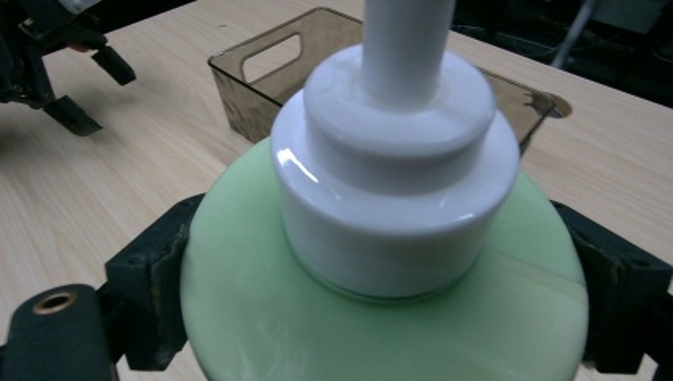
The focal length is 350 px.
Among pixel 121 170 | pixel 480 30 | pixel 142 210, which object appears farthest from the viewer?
pixel 480 30

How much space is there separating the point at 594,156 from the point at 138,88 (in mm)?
512

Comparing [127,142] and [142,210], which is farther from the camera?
[127,142]

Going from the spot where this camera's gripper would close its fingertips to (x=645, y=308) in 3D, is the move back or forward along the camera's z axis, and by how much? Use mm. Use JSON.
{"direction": "back", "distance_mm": 49}

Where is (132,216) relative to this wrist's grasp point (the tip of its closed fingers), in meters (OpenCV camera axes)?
(-0.184, 0.016, 0.184)

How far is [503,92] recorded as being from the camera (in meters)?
0.296

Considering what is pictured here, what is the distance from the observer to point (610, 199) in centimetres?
30.4

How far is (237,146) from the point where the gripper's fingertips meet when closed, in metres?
0.266

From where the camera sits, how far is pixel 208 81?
0.426 meters

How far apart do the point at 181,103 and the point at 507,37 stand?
67.71 inches

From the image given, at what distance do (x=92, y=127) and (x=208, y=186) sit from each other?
0.416 feet

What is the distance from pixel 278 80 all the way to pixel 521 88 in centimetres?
25.0

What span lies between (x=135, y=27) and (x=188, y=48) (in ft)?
0.378

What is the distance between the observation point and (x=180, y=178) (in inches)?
12.74

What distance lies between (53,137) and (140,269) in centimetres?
40.9

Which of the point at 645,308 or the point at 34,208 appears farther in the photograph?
the point at 34,208

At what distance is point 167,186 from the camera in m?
0.317

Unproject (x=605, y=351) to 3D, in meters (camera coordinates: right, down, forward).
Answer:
(0.053, 0.031, 0.067)

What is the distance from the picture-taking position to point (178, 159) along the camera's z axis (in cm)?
34.0

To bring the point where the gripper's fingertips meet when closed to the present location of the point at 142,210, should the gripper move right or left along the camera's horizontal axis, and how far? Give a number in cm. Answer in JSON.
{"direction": "left", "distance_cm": 17.9}

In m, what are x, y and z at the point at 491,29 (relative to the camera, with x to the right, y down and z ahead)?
(0.738, -0.764, 1.630)

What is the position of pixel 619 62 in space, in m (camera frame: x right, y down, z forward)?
(1.181, -0.530, 1.425)

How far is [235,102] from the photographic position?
320 millimetres

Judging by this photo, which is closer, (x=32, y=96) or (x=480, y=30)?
(x=32, y=96)

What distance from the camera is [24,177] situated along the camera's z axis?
32.7 centimetres

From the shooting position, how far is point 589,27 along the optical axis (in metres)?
1.546

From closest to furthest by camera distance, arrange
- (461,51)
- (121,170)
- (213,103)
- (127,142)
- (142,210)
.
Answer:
(142,210), (121,170), (127,142), (213,103), (461,51)
